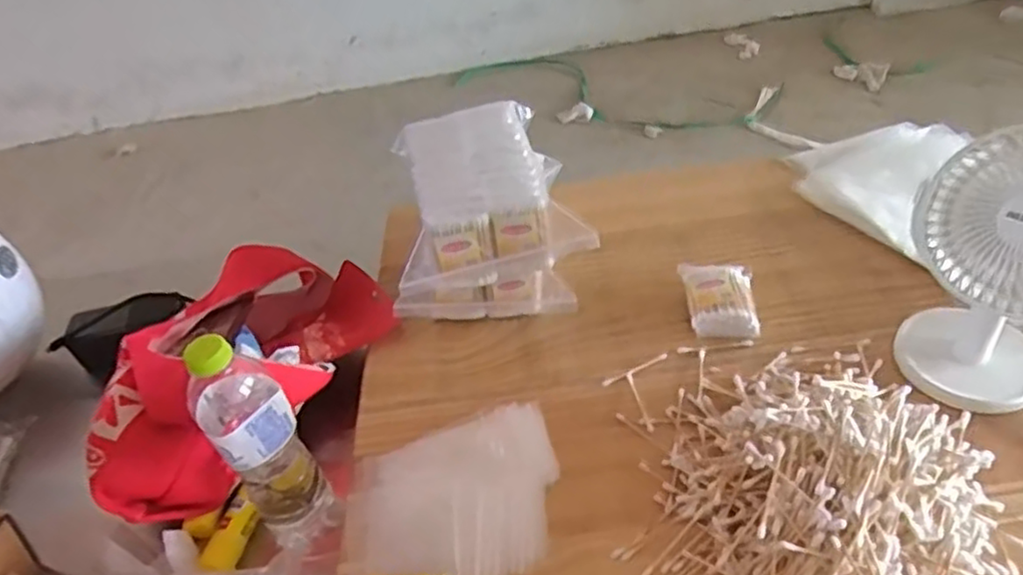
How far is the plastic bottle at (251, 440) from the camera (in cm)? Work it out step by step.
Opposite edges: (193, 338), (324, 529)
True size ≈ 19.2 cm
Size in pixels = √((324 - 193)² + (529 - 338)²) = 232 px
Focal length ≈ 690 px
Depth = focal length · true size / size in pixels = 690 · 19.2 / 232 = 57.1 cm
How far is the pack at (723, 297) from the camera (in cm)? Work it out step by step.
Opposite edges: (677, 266), (759, 335)
True size ≈ 10.6 cm
Size in pixels = √((759 - 677)² + (335 - 266)²) = 107 px
Depth = focal length · true size / size in pixels = 690 · 10.6 / 107 = 68.4 cm
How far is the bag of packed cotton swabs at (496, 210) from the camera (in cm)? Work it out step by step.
Opposite edges: (497, 101), (497, 318)
True size ≈ 23.0 cm
Size in pixels = 318 - 101 = 217 px
Depth = focal length · true size / size in pixels = 690 · 23.0 / 217 = 73.1 cm
